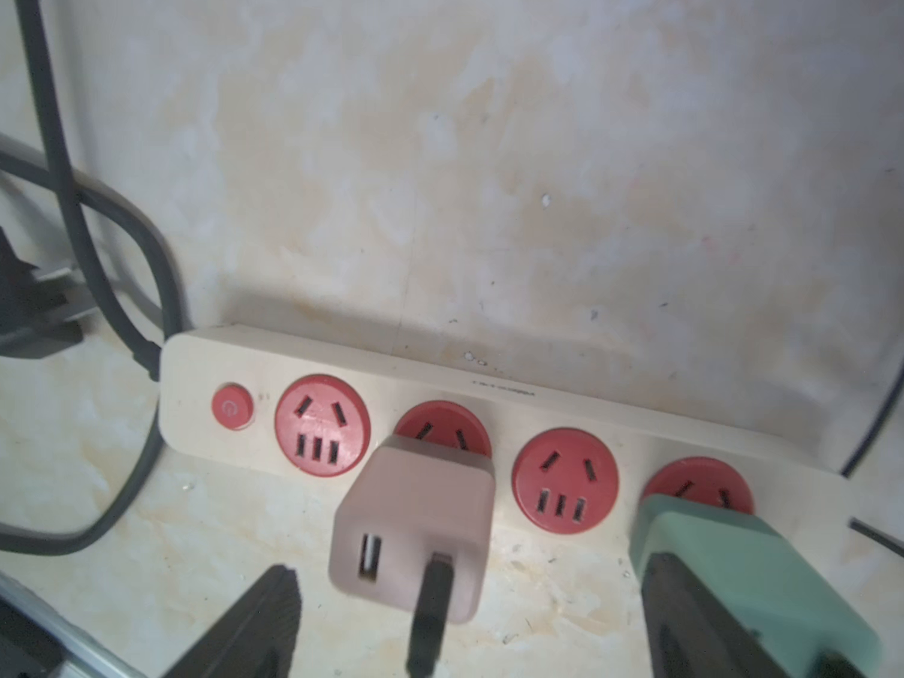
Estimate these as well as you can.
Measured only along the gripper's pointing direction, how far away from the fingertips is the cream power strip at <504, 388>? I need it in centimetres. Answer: 7
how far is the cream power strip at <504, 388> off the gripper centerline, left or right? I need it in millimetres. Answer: right: 19
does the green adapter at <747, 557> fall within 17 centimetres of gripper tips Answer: yes
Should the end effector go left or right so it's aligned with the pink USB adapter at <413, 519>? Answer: left
